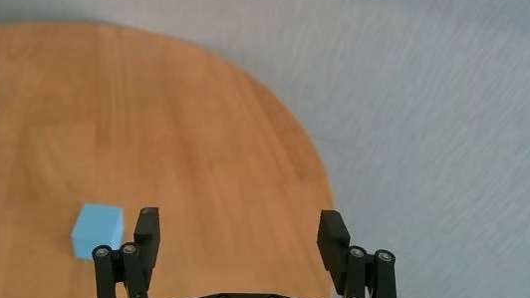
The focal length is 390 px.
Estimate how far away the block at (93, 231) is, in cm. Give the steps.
Physical size ≈ 3.7 cm
Opposite edges: (72, 231), (123, 231)
Size in pixels = 123 - 72 = 51 px
Distance from the camera = focal length × physical size / size in pixels = 390 × 3.7 / 51 = 28.3 cm
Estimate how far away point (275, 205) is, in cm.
36.3
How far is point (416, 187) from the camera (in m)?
0.635
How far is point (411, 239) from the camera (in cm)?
70.2
